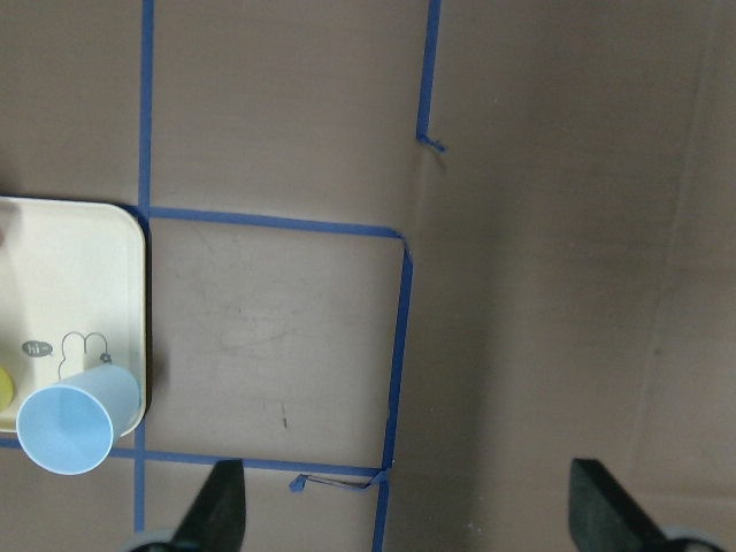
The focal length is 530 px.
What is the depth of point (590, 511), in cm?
13.2
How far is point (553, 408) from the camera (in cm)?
51.4
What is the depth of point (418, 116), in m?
0.465
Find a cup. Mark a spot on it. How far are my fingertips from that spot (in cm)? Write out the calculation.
Where the fingertips would meet: at (412, 469), depth ~ 16.0 cm
Cup: at (70, 424), depth ~ 47.2 cm
Ahead = object depth - fingertip depth = 47.2 - 16.0 = 31.2 cm
Right of the fingertips ~ -27.9 cm
Down from the fingertips ~ 7.3 cm
Distance = sqrt(ahead**2 + right**2 + down**2) = sqrt(31.2**2 + (-27.9)**2 + 7.3**2) = 42.5 cm
